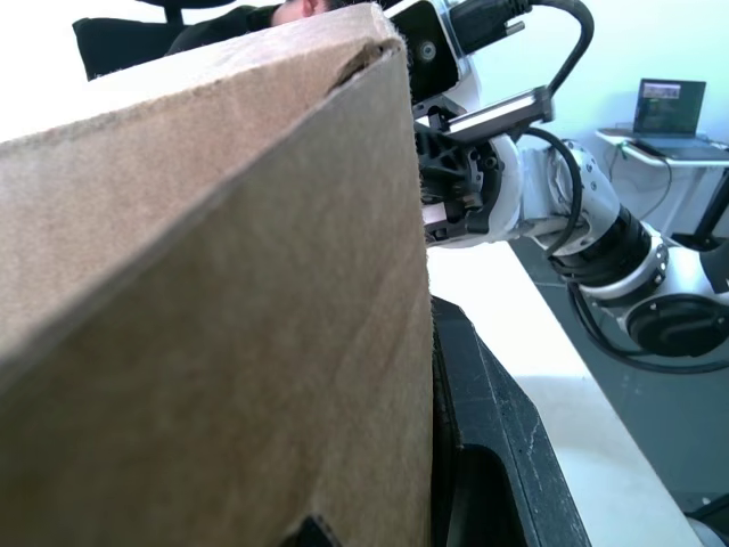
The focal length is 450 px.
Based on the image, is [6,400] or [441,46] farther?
[441,46]

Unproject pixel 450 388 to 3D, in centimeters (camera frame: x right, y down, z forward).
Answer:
(1.2, 1.7, 6.5)

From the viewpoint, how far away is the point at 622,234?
0.308 metres

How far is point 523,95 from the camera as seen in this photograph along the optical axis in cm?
17.0

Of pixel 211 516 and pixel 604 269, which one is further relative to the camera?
pixel 604 269

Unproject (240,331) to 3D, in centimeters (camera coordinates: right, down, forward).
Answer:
(-1.3, 0.6, 4.6)

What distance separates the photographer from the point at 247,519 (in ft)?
0.149

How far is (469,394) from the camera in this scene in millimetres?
64

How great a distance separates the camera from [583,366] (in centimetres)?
42.3

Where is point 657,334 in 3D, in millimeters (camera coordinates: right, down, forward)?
(215, 47, 329)

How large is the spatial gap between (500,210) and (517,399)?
0.520ft

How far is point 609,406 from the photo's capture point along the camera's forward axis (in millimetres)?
382

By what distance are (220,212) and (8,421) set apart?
2.4 centimetres

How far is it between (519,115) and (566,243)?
0.526 feet

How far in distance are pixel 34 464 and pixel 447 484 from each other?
0.047 meters

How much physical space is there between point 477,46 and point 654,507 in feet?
1.048

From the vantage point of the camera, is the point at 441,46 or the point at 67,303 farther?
the point at 441,46

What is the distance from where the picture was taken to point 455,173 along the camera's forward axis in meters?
0.185

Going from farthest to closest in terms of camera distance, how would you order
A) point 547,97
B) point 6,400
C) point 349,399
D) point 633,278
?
point 633,278, point 547,97, point 349,399, point 6,400

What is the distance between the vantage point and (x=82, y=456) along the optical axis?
0.037 m

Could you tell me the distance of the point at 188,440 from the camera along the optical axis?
0.139 feet

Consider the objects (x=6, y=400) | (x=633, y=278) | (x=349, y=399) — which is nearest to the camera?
(x=6, y=400)

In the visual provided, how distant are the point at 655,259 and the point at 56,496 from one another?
0.361 m
